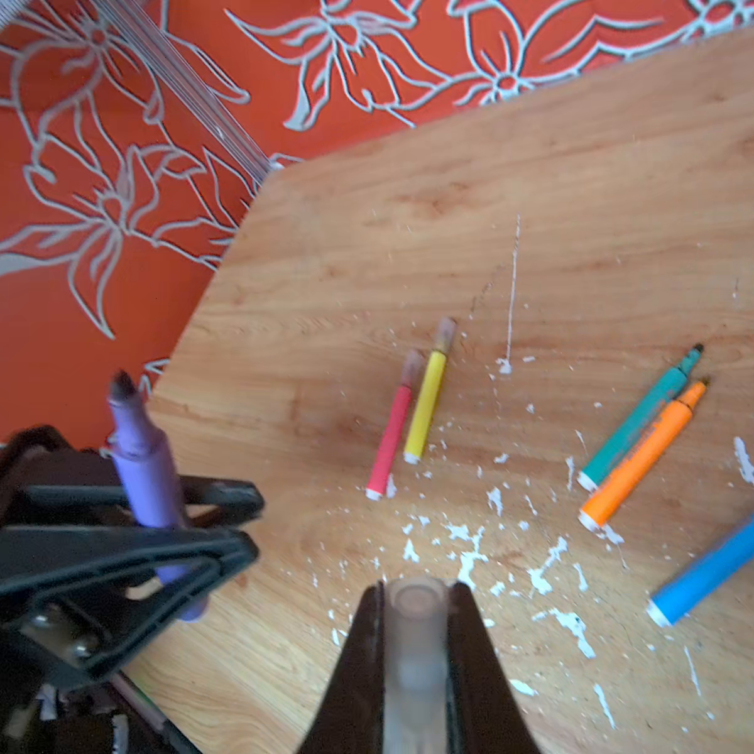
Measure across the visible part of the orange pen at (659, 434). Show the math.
Actual size ≈ 12.2 cm
Opposite edges: (585, 526), (706, 378)
Size in the image = √((706 − 585)² + (526 − 378)²) = 191 px
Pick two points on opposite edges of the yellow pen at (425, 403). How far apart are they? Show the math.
Actual size ≈ 13.7 cm
Opposite edges: (409, 463), (449, 317)
Size in the image = √((449 − 409)² + (463 − 317)²) = 151 px
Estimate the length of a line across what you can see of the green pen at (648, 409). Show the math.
Actual size ≈ 12.3 cm
Opposite edges: (583, 486), (703, 346)
Size in the image = √((703 − 583)² + (486 − 346)²) = 184 px
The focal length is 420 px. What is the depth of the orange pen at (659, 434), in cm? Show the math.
Depth = focal length × actual size ÷ size in the image = 420 × 12.2 ÷ 191 = 26.8 cm
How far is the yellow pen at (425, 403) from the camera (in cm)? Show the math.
Depth = focal length × actual size ÷ size in the image = 420 × 13.7 ÷ 151 = 38.1 cm
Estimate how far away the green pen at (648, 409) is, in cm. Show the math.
Depth = focal length × actual size ÷ size in the image = 420 × 12.3 ÷ 184 = 28.1 cm
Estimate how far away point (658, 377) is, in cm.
30.4
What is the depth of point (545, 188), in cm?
44.2
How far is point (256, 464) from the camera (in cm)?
46.7
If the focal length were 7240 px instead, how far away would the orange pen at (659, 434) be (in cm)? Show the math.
Depth = focal length × actual size ÷ size in the image = 7240 × 12.2 ÷ 191 = 462.5 cm
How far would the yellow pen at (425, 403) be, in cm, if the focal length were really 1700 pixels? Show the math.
Depth = focal length × actual size ÷ size in the image = 1700 × 13.7 ÷ 151 = 154.2 cm
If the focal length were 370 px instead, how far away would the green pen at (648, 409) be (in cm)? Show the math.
Depth = focal length × actual size ÷ size in the image = 370 × 12.3 ÷ 184 = 24.7 cm
